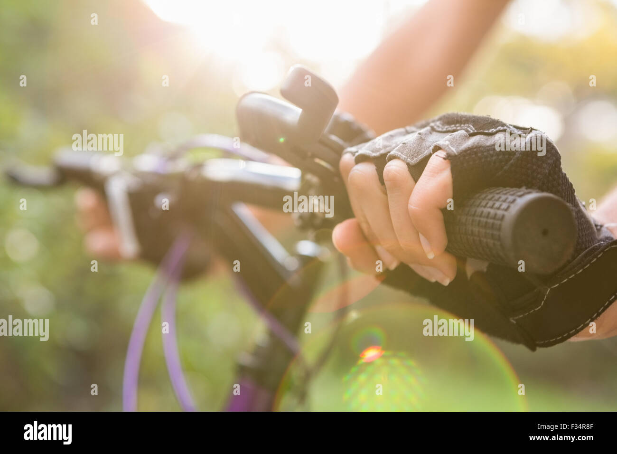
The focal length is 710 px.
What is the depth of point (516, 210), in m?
0.277
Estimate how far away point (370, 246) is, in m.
0.394
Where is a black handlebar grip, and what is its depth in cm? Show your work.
Pixel: (512, 228)
Edges: (444, 221), (575, 234)
Size in the image = √((575 - 444)² + (234 - 221)²) = 132 px
True size ≈ 5.2 cm
Depth = focal length · true size / size in the image = 710 · 5.2 / 132 = 28.0 cm
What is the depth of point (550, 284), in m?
0.329
